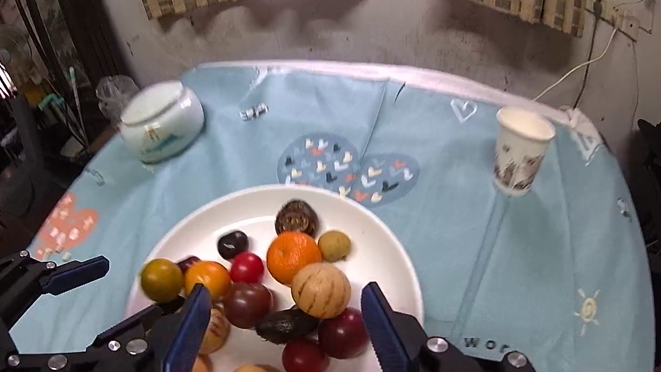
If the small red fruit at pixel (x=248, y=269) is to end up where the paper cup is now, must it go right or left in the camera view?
right
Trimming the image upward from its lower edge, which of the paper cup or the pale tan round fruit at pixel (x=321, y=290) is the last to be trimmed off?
the paper cup
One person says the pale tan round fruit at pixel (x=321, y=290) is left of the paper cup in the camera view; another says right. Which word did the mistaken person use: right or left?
right
